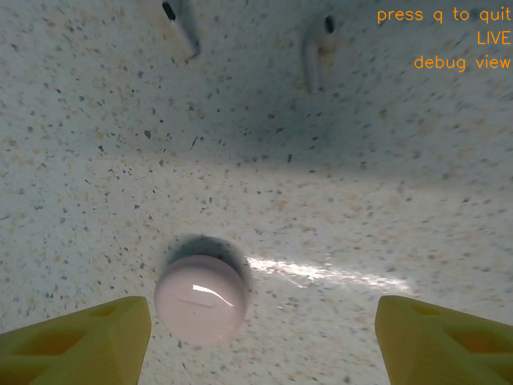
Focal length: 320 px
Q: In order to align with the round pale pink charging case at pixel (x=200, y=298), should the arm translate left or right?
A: Left.
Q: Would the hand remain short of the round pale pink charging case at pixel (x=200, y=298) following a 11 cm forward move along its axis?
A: No.
